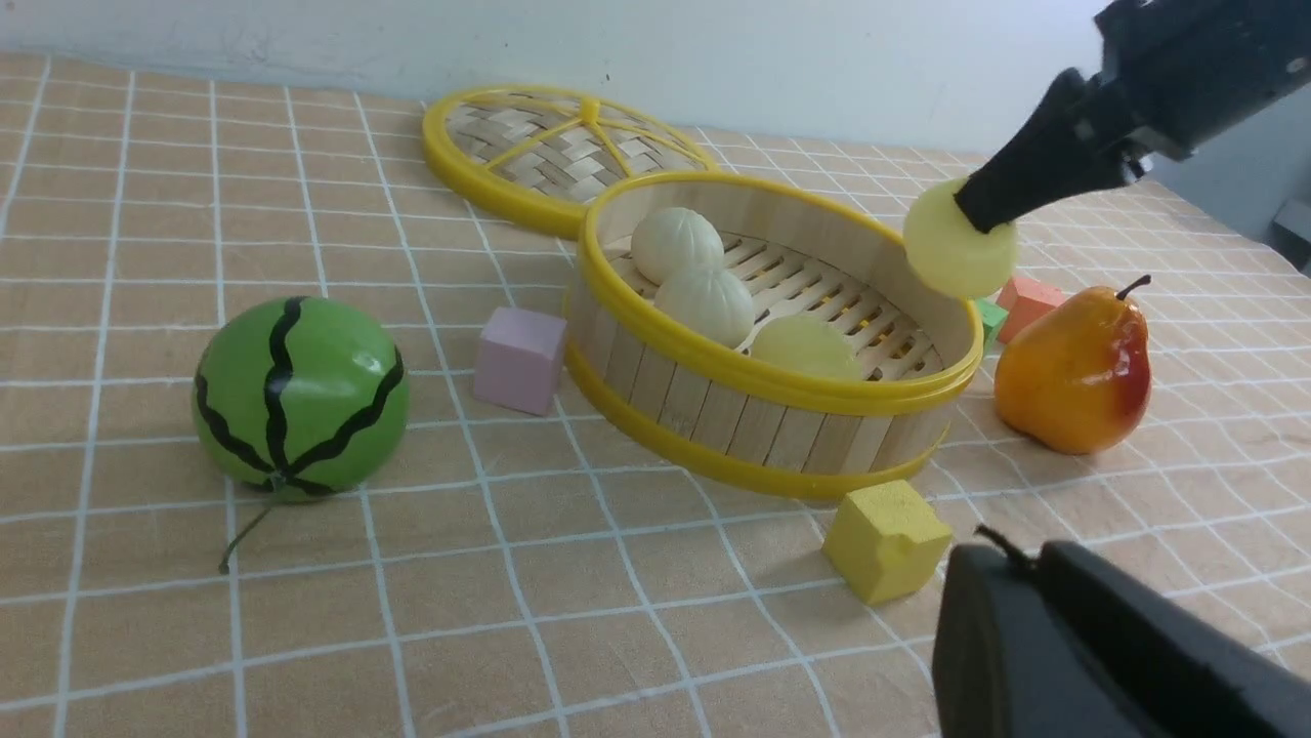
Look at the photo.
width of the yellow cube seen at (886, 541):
4.8 centimeters
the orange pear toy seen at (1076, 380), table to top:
8.8 centimeters
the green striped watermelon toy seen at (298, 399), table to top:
7.2 centimeters
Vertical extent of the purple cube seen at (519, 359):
3.6 centimeters
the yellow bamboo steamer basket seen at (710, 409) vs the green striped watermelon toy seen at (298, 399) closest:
The green striped watermelon toy
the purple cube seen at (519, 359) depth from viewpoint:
42.1 centimeters
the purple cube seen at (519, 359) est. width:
3.8 centimeters
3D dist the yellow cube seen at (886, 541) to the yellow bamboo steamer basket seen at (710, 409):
9.5 centimeters
